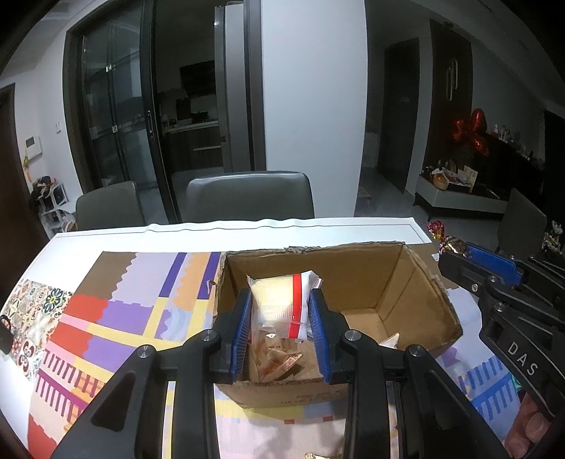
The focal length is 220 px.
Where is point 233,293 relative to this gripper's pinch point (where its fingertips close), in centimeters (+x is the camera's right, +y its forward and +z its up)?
(-5.6, 12.4, -3.0)

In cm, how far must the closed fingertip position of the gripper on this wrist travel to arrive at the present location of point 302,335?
3.1

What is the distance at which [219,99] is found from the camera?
1.195 metres

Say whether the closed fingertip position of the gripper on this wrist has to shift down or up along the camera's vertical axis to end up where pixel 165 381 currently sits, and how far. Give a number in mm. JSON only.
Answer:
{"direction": "down", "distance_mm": 19}

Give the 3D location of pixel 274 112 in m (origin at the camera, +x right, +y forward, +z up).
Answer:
(-0.030, 1.053, 0.702)

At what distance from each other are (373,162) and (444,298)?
3.491 meters

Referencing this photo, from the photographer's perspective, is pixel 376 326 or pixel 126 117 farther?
pixel 126 117

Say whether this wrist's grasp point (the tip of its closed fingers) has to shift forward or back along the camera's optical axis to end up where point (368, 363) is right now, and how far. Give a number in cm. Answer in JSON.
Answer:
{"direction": "back", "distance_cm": 7.1}

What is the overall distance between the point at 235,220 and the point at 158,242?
22.6 cm

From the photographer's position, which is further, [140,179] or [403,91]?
[403,91]

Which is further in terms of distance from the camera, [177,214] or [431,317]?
[177,214]

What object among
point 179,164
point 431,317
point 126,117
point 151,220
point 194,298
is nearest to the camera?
point 431,317

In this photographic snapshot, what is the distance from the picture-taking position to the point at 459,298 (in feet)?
1.089

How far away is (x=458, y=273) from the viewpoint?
0.335ft

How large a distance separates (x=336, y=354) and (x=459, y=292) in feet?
1.541

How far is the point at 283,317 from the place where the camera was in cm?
10.9

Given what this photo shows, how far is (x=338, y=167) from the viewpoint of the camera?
1256 mm

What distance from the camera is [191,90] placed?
8.427ft

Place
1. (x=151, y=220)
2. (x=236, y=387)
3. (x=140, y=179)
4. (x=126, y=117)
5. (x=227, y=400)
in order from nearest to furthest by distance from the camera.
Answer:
(x=236, y=387), (x=227, y=400), (x=126, y=117), (x=140, y=179), (x=151, y=220)

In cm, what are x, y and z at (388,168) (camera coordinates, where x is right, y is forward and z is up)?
(159.4, 279.5, 105.8)

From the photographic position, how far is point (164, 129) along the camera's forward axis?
276.3 centimetres

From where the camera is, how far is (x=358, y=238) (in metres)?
0.517

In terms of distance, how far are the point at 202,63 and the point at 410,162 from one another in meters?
3.198

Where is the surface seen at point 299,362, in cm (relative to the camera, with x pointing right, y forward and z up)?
(2.8, 27.2, -17.2)

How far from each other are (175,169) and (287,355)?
11.487ft

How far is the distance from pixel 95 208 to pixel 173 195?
874mm

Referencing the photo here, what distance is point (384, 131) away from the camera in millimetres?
2729
